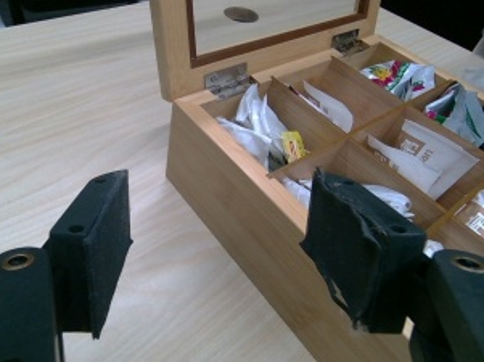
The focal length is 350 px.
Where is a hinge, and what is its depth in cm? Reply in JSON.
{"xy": [227, 82], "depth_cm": 24.2}
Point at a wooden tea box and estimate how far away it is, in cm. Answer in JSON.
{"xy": [217, 53], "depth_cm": 23.4}
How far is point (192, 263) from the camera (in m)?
0.23
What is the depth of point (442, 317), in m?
0.06
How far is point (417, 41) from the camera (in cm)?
49.3
